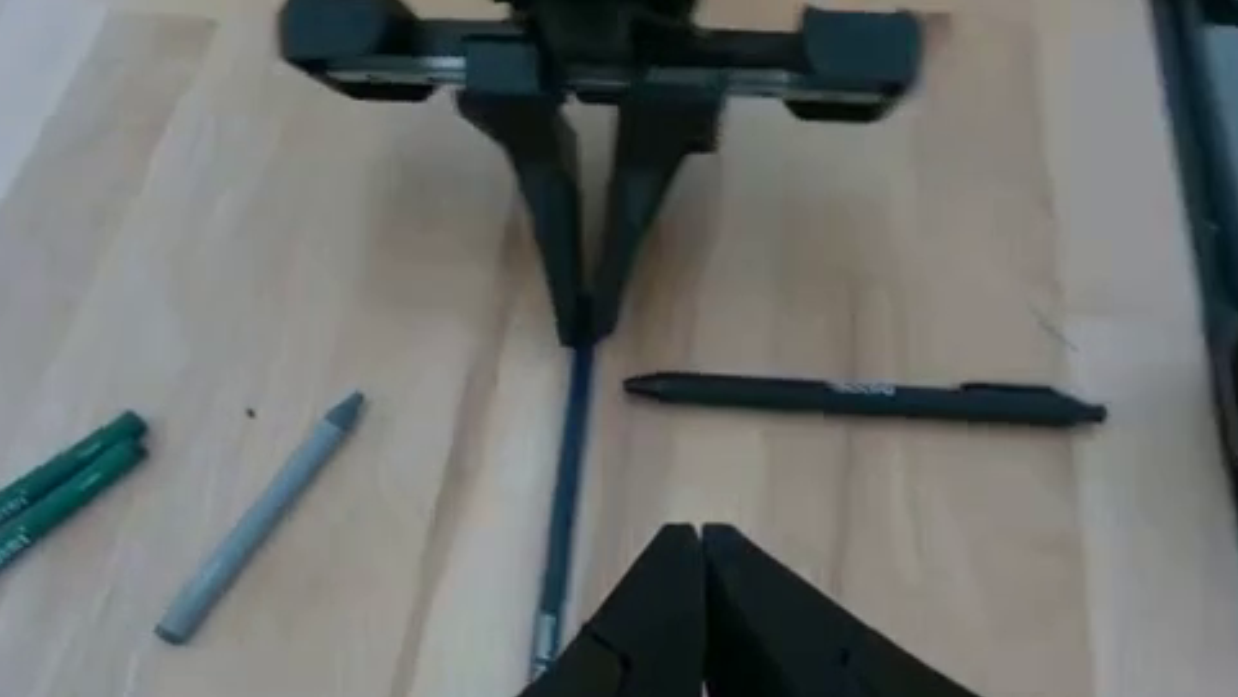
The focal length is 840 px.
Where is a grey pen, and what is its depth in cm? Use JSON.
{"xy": [202, 592], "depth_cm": 23.5}
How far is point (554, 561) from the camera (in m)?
0.238
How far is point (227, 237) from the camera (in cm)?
29.1
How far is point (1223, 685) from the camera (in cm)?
21.9
